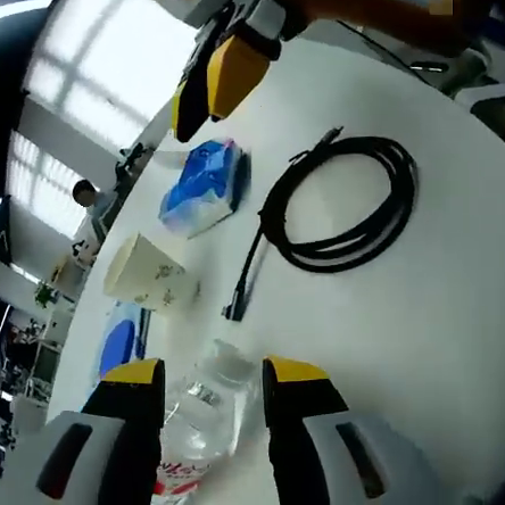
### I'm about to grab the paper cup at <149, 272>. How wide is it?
approx. 5.7 centimetres

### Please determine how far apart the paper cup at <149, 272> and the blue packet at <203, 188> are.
approx. 12.4 centimetres

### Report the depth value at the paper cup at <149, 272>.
approx. 21.4 centimetres

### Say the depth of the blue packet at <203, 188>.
approx. 28.2 centimetres

